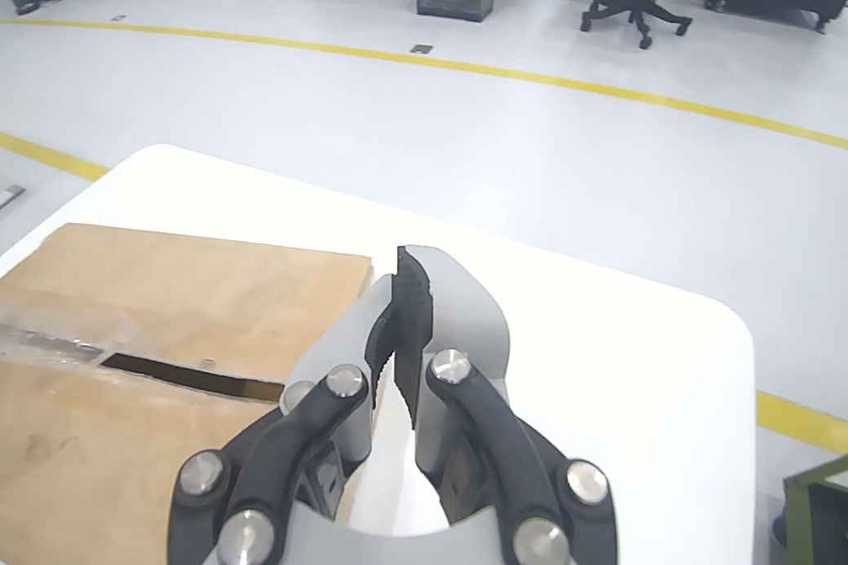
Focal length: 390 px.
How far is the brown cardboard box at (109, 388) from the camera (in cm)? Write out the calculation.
Physical span ≈ 23.6 cm
Opposite edges: (5, 561), (200, 238)
Span in pixels = √((200 − 5)² + (561 − 238)²) = 377 px
Depth = focal length × physical span ÷ span in pixels = 390 × 23.6 ÷ 377 = 24.4 cm
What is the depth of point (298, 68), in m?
2.223
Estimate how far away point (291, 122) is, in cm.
188.5
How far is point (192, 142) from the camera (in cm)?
182.9
